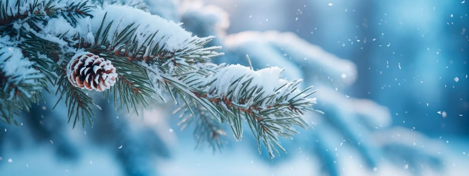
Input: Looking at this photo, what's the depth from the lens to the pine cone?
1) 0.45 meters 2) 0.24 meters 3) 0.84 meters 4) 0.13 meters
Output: 1)
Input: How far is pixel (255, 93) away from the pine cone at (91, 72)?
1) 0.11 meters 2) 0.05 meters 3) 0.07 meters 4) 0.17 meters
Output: 4)
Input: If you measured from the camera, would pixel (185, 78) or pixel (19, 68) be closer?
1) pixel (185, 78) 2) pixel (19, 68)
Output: 2)
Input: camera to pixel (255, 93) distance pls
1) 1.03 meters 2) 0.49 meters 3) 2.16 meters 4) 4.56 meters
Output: 2)
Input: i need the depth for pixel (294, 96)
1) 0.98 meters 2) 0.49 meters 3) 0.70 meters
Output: 2)
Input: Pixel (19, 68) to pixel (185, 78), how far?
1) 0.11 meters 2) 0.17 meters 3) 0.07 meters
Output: 2)
